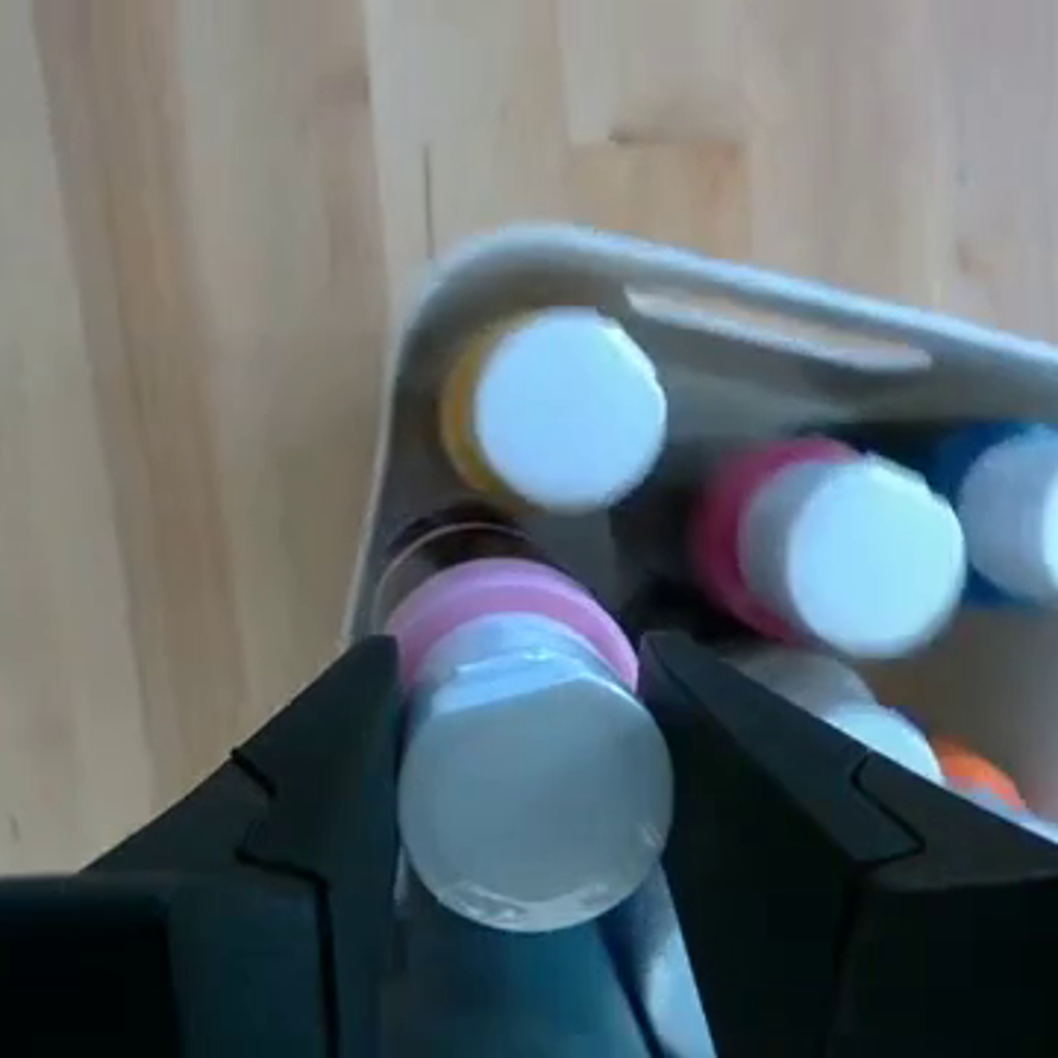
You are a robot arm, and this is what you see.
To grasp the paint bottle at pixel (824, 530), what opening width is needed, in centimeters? Best guess: 2.9 cm.
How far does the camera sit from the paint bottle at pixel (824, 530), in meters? Around 0.136 m.
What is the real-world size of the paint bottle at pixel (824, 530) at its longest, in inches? It comes to about 1.7 in.
